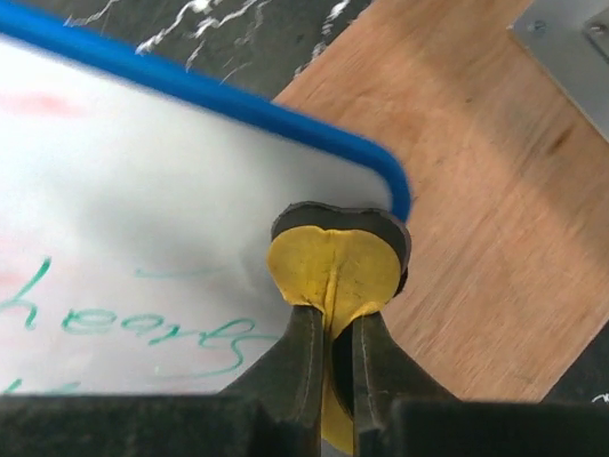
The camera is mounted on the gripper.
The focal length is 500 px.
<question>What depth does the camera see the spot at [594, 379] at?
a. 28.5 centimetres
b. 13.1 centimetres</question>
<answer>a</answer>
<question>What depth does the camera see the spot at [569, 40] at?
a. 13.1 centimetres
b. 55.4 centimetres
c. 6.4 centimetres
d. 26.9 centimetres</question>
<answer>d</answer>
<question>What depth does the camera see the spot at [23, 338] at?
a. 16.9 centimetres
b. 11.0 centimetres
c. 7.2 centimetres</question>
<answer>a</answer>
